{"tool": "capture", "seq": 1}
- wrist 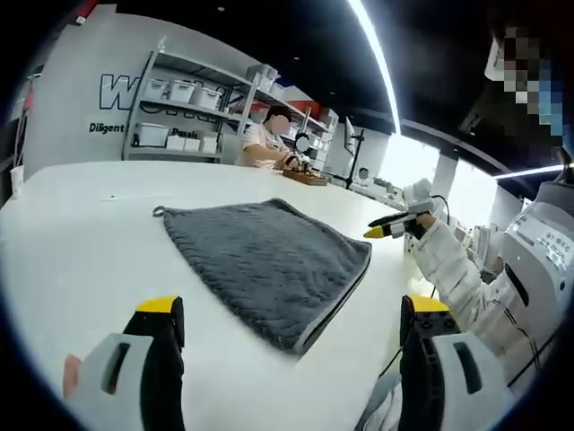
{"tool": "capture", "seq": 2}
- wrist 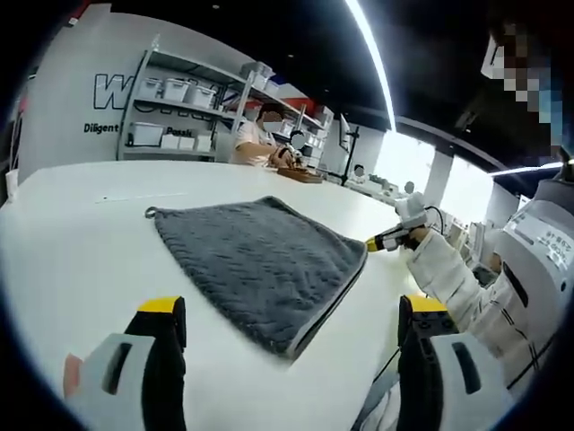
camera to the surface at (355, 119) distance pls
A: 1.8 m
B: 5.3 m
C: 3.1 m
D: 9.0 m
B
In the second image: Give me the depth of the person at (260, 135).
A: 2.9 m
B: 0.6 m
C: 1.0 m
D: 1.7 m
D
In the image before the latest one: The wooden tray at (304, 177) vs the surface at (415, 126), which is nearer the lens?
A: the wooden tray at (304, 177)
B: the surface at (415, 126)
A
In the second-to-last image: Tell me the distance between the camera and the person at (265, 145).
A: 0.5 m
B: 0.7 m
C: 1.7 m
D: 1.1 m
C
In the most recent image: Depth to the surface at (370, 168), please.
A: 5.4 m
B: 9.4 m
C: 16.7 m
A
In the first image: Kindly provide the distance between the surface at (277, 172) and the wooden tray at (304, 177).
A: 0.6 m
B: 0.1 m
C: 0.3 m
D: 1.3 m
C
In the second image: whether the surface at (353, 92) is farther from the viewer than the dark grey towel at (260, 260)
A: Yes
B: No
A
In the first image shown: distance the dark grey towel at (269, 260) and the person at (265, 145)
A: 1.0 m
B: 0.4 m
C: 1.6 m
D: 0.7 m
C
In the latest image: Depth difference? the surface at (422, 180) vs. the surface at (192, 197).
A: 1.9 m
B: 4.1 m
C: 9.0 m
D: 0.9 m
B
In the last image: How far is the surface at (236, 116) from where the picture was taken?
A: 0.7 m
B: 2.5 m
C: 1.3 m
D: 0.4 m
B
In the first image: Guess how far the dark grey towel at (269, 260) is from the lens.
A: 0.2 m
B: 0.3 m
B
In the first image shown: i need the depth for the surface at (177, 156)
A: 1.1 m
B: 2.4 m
B
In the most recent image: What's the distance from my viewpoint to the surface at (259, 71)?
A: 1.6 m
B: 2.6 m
B
